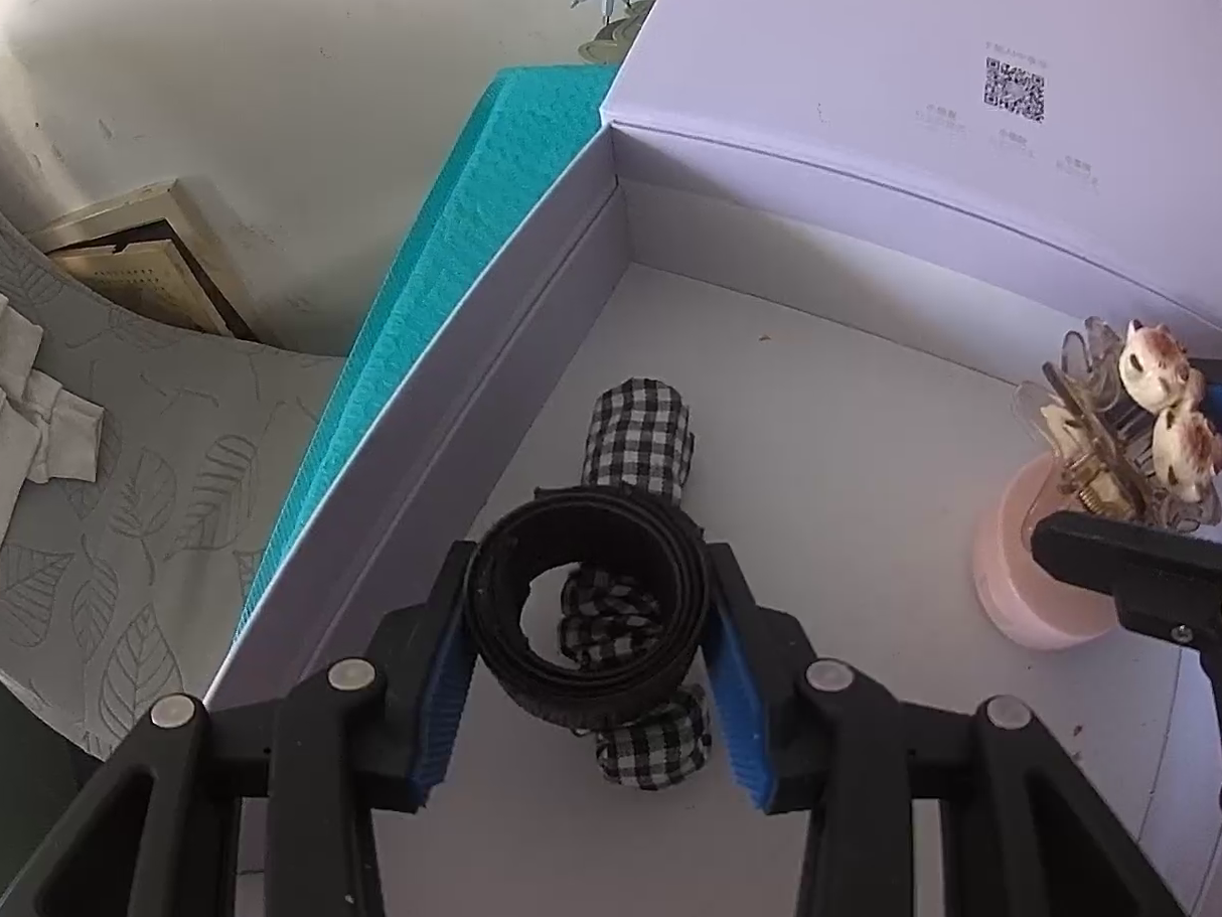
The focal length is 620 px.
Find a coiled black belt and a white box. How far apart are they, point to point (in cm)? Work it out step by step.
Coiled black belt: at (620, 528), depth: about 11.0 cm
White box: at (799, 223), depth: about 15.9 cm
Offset in the image plane: about 8.7 cm
Depth offset = 15.9 - 11.0 = 4.9 cm
Straight-line distance = sqrt(offset in the image plane^2 + depth offset^2) = sqrt(8.7^2 + 4.9^2) = 10.0 cm
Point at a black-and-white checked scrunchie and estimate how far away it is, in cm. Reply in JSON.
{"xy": [637, 442], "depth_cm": 14.4}
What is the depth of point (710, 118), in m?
0.151
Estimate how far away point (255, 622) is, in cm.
9.7
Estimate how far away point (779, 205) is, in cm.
15.8
